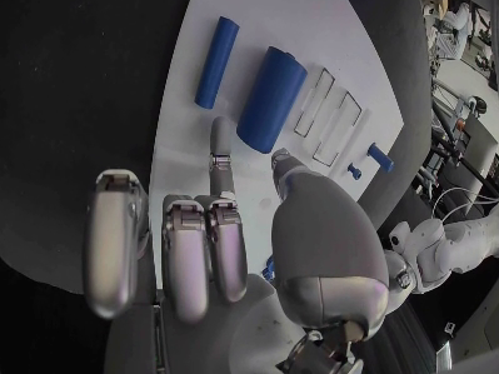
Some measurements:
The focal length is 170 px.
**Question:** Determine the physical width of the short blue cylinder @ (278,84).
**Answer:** 2.9 centimeters.

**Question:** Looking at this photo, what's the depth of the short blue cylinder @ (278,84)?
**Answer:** 10.4 centimeters.

